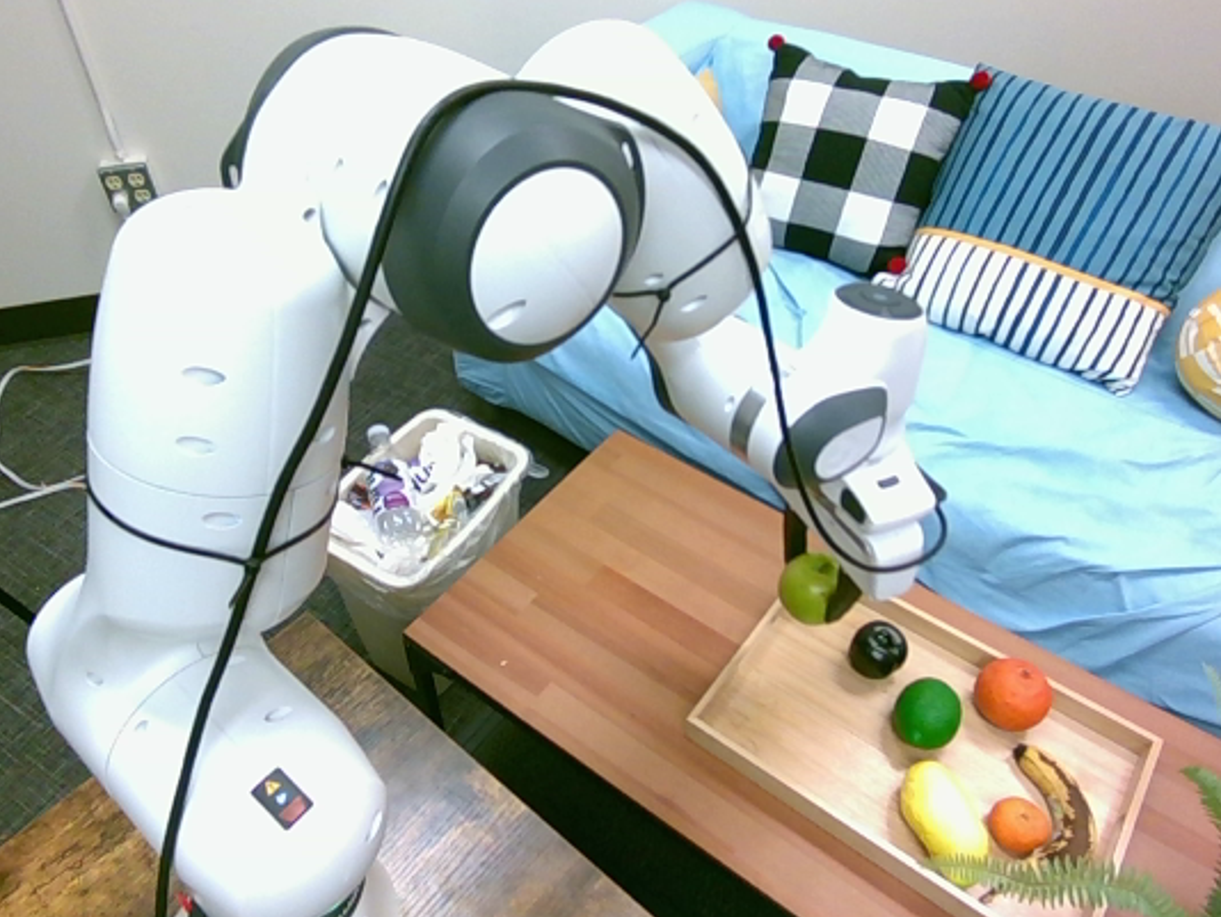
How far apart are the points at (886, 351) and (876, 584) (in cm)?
21.4
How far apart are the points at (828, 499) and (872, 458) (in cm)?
7.8
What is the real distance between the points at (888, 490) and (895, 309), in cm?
15.6
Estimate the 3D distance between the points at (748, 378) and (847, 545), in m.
0.216
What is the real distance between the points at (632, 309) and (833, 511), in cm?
39.9
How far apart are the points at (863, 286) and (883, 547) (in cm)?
21.9
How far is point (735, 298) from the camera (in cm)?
51.5
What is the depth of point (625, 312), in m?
0.528
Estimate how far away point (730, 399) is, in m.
0.710
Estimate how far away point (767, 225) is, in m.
0.512
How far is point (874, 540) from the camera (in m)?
0.765
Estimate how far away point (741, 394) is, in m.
0.703
